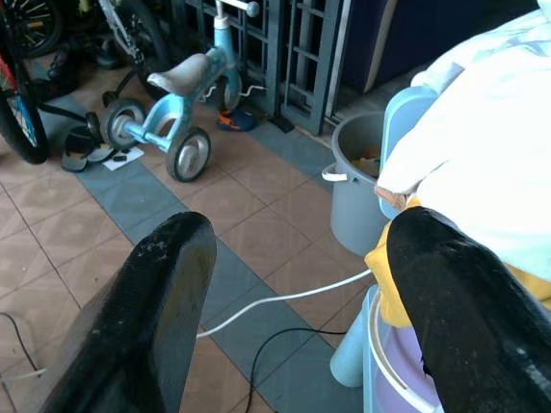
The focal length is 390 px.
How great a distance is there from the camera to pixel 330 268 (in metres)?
1.042

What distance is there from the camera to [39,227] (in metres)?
1.086

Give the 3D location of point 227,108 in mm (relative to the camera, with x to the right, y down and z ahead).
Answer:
(-174, -357, 1428)

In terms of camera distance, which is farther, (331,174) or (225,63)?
(225,63)

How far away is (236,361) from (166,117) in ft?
2.581

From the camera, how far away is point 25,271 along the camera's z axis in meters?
0.995

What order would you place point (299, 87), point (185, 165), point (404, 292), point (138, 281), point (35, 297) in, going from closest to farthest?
point (138, 281) < point (404, 292) < point (35, 297) < point (185, 165) < point (299, 87)

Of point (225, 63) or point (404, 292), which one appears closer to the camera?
point (404, 292)

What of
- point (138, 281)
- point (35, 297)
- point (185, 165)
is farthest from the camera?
point (185, 165)

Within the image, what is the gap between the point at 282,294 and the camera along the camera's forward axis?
987 mm

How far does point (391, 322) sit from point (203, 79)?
1085mm

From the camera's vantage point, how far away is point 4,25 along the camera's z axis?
117.6cm

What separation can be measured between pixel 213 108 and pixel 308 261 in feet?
2.436

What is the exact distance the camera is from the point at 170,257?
0.238ft

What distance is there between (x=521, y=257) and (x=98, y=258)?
1022 mm

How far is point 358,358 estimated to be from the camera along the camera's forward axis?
2.524 feet

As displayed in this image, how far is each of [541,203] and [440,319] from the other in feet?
0.585

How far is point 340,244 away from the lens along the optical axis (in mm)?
1095

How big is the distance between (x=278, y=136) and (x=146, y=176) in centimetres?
47.1

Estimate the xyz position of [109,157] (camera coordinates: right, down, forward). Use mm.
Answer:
(-543, -160, 1280)

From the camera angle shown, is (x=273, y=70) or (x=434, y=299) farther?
(x=273, y=70)

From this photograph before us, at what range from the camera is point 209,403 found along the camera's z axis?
0.818 metres

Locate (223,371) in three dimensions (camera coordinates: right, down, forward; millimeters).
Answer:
(-114, 364, 862)
